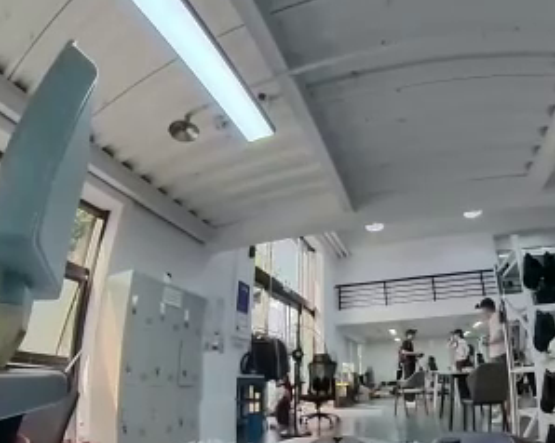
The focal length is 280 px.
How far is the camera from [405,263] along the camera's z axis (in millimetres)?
4592

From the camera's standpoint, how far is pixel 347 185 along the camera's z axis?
2.725m

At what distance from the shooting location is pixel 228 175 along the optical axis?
290.1 centimetres

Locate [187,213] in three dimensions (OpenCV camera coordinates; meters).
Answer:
(-1.074, -0.121, 3.469)

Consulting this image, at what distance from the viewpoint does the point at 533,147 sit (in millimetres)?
1964

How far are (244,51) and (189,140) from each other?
2.165ft

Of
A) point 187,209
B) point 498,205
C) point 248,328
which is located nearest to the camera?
point 498,205

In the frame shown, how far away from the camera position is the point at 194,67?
152.9 centimetres

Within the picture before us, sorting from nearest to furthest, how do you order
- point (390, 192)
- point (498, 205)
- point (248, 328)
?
point (498, 205)
point (390, 192)
point (248, 328)

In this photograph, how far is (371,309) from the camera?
4.494 m

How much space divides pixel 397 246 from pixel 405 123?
3.169 m

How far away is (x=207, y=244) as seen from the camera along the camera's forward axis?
372.8 cm

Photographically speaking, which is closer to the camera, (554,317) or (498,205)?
(554,317)

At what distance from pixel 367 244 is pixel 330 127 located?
3.093 m

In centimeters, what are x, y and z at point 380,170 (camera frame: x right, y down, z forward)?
(95.3, -51.6, 261.8)

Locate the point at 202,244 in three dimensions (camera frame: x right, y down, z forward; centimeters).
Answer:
(-97.9, 27.8, 372.7)

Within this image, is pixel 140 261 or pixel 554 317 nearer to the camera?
pixel 554 317

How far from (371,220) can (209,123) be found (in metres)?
1.721

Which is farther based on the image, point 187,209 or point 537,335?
point 187,209

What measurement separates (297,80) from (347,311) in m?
3.957

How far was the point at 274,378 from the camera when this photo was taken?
3.841 metres

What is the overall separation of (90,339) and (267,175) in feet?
7.199

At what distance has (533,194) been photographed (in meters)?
2.122
